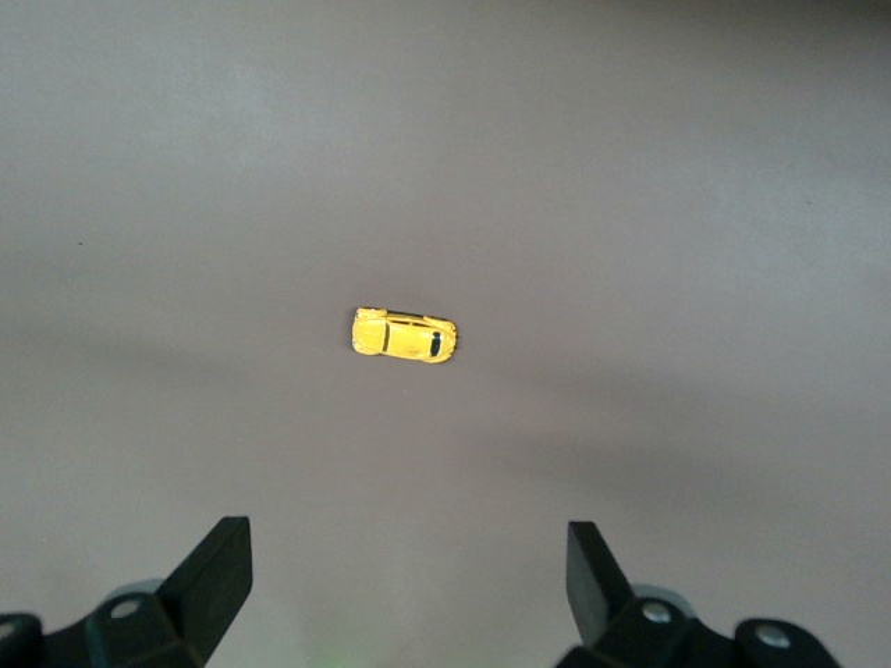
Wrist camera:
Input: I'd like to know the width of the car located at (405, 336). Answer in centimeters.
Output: around 5 cm
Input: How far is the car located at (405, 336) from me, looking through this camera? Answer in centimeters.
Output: around 54 cm
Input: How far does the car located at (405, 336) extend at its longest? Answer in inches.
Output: around 4 in
